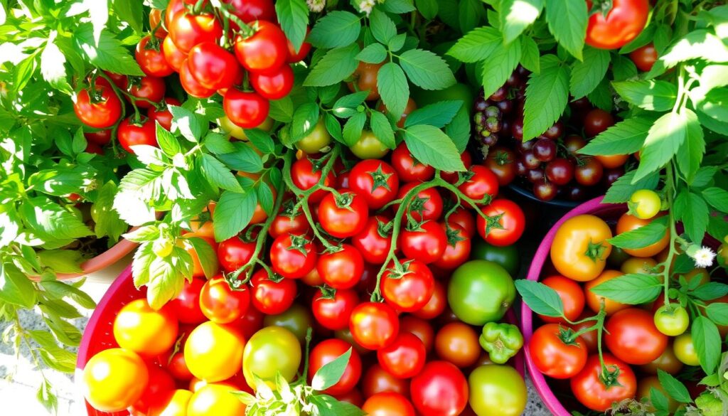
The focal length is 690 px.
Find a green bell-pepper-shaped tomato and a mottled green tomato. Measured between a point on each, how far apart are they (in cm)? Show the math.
Green bell-pepper-shaped tomato: pixel (501, 340), depth ~ 64.4 cm
Mottled green tomato: pixel (480, 292), depth ~ 65.7 cm
Difference in the image plane ~ 4.7 cm
Depth difference = 65.7 - 64.4 = 1.3 cm
Distance = sqrt(difference in the image plane**2 + depth difference**2) = sqrt(4.7**2 + 1.3**2) = 4.9 cm
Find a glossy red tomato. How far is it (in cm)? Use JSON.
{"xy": [597, 386], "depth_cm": 60.1}
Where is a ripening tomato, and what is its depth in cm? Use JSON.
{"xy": [581, 247], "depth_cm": 62.4}
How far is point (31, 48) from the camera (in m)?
0.591
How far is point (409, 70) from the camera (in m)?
0.596
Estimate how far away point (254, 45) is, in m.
0.520
